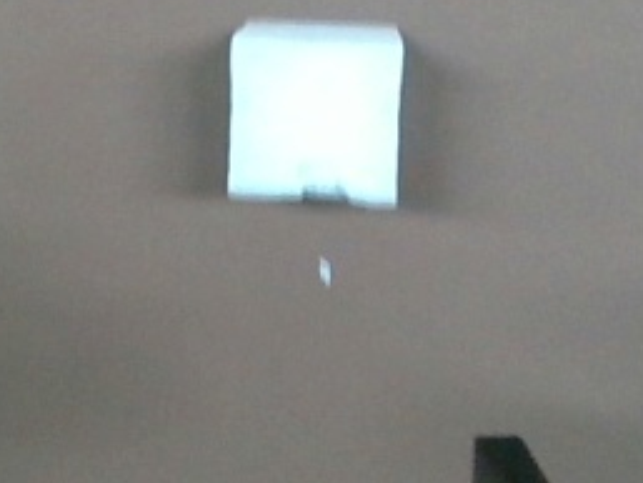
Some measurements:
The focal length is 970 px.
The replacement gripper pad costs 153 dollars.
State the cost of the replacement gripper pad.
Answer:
The replacement gripper pad costs 153 dollars.
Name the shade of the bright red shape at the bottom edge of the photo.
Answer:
The shape at the bottom edge is not bright red; it is very dark, almost black.
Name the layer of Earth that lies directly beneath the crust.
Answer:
The mantle
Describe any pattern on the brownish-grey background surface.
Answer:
The surface looks plain, with no distinct pattern.
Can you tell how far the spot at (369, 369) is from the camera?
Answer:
16.9 inches or so.
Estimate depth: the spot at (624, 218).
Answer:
Close to 16.1 inches.
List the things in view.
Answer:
White blocky object, small white fleck, dark shape, brownish-grey surface
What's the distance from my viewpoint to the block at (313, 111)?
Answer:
About 13.3 inches.
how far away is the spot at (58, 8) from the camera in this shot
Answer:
15.1 inches, roughly.
